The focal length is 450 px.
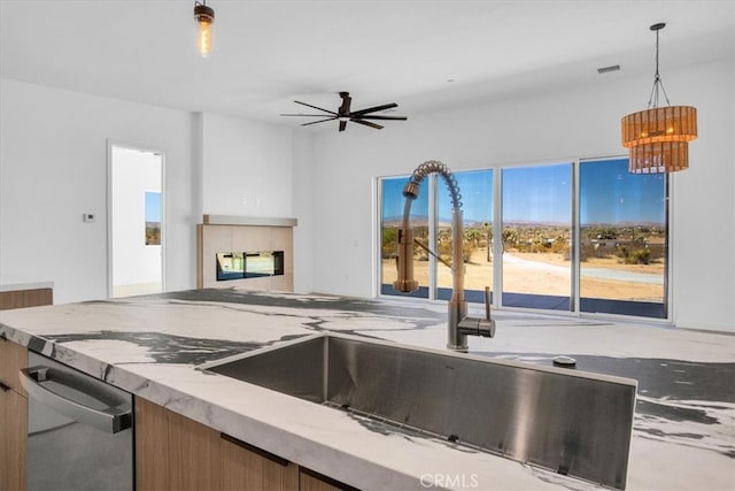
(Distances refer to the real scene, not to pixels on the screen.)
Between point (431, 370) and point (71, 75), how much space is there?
5633mm

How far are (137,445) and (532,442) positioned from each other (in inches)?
33.4

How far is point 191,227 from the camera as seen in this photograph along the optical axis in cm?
671

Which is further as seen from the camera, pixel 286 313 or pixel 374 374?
pixel 286 313

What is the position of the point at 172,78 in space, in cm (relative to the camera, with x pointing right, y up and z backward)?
(-225, 192, -520)

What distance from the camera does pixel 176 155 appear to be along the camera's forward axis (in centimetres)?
658

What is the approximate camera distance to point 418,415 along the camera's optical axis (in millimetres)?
1174

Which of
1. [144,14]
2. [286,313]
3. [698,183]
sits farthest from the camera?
[698,183]

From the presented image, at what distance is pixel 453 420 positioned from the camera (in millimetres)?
1114

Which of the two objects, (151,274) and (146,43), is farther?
(151,274)

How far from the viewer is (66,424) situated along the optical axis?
1.12 metres

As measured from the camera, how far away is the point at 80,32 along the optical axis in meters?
3.98

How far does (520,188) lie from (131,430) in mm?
6014

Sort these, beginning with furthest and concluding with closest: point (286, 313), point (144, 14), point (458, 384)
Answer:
point (144, 14) > point (286, 313) > point (458, 384)

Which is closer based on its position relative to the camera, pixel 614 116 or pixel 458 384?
pixel 458 384

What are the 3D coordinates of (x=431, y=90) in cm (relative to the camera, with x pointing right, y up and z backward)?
(82, 199, -577)

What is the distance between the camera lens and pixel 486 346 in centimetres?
118

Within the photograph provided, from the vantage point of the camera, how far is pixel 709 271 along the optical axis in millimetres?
4922

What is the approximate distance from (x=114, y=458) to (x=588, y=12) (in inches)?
169

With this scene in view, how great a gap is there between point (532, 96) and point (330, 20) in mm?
3294

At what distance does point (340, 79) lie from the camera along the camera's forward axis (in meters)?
5.34

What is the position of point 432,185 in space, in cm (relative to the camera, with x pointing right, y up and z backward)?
(101, 93, -700)

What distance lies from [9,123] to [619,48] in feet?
21.5
